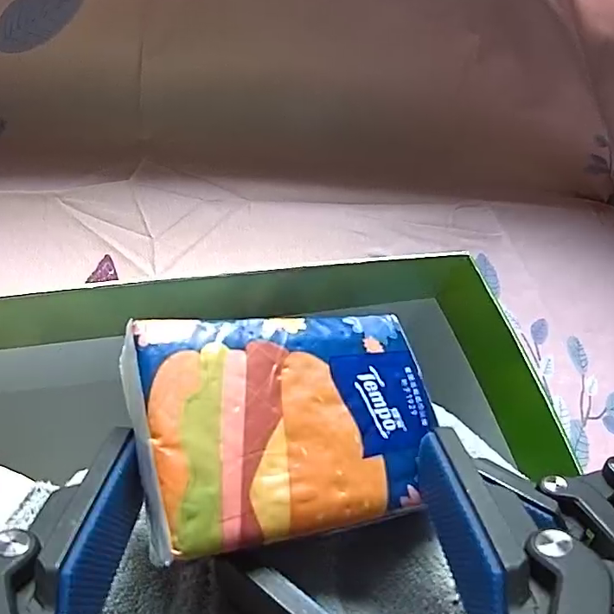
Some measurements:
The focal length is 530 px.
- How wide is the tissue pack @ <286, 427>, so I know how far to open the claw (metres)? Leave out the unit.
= 0.048
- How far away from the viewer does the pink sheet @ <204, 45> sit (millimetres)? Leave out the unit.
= 309
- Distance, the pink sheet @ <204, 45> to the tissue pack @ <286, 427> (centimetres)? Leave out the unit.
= 28.3
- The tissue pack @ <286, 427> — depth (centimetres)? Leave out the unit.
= 10.8
